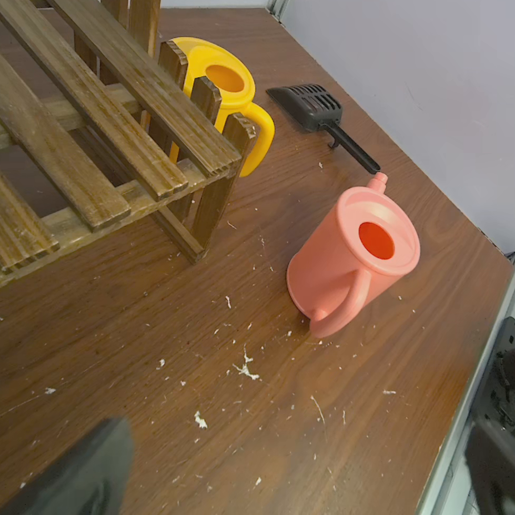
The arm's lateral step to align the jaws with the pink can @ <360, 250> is 5.8 cm right.
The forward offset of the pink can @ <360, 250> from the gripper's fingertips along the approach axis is 21.2 cm.
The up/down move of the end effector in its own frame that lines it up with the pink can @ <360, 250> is 7.5 cm down.
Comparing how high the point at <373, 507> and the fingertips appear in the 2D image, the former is lower.
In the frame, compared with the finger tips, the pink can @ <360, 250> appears higher.
